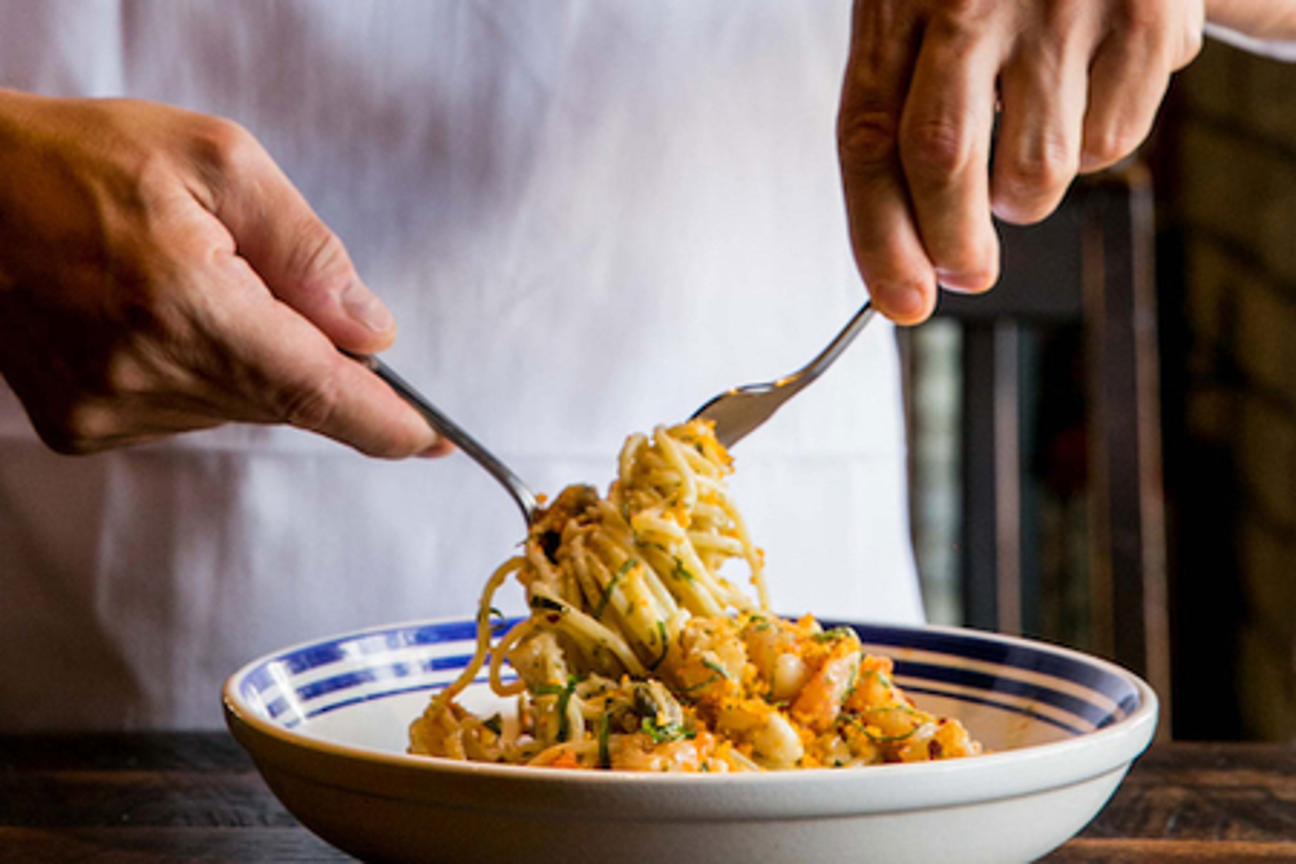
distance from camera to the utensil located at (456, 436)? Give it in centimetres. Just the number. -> 50.5
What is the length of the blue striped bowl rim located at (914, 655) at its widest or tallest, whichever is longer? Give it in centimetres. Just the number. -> 21.5
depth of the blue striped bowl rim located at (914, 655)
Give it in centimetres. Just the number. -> 52.6
